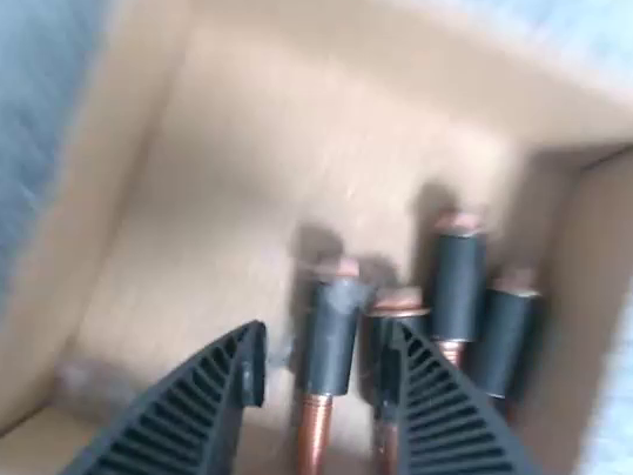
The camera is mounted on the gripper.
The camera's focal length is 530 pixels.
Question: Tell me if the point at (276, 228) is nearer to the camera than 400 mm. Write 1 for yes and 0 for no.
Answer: 1

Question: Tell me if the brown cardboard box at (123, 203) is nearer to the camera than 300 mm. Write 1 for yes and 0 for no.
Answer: 1

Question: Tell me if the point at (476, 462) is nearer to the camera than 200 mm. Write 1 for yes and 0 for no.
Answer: 1

